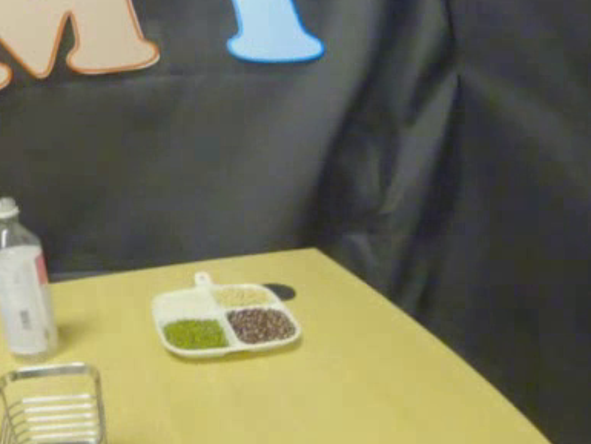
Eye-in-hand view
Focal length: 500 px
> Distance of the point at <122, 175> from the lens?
Somewhere near 78.7 centimetres.
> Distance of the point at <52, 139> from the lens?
Somewhere near 73.5 centimetres.
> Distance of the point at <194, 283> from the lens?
Somewhere near 68.9 centimetres.
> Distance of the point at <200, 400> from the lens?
Somewhere near 44.1 centimetres.
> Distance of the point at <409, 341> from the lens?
Somewhere near 59.0 centimetres.
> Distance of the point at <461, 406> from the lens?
Somewhere near 46.7 centimetres.
